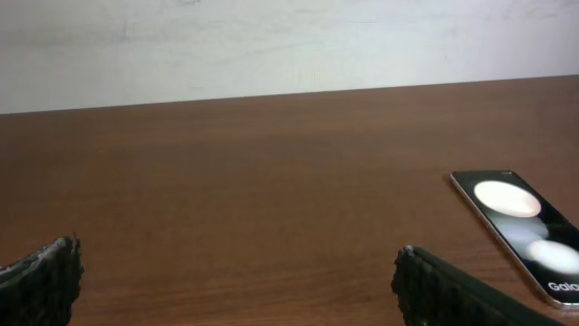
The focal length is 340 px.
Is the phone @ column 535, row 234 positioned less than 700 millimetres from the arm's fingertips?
yes
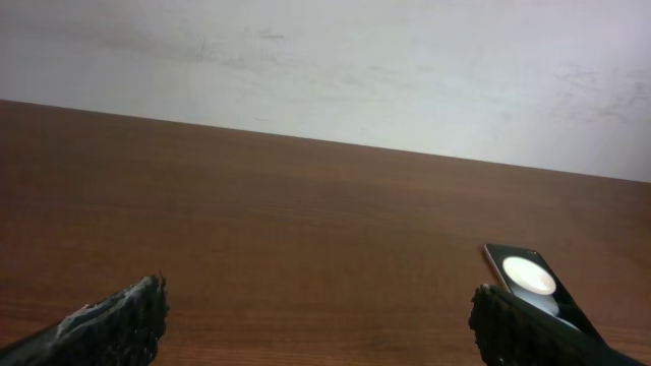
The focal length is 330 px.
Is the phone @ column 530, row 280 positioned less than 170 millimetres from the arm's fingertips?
no
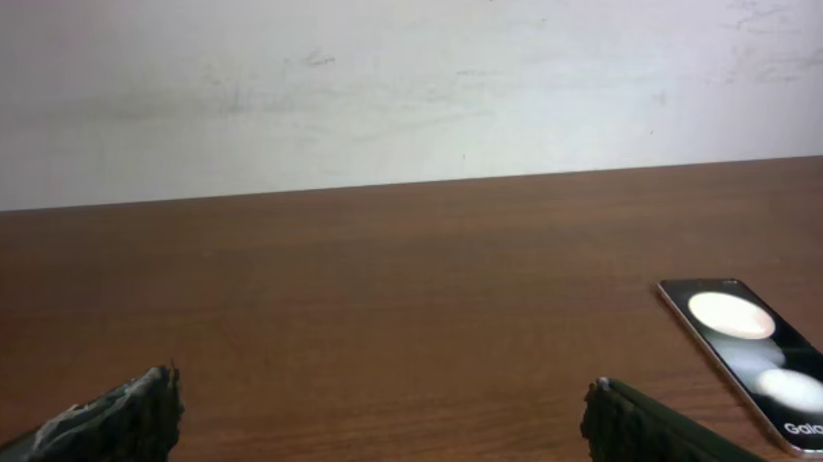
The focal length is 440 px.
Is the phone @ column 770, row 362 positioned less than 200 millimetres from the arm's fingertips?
no
